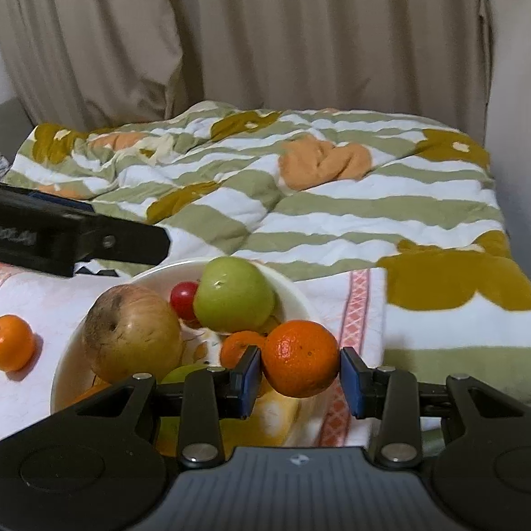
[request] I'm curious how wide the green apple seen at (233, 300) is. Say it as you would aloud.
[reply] Fifty-six millimetres.
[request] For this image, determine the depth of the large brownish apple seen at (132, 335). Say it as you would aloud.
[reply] One hundred eighty-four millimetres.
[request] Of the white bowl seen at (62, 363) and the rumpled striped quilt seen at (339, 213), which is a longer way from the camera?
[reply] The rumpled striped quilt.
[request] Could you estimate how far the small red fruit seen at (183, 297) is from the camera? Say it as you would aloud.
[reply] Two hundred forty-nine millimetres.
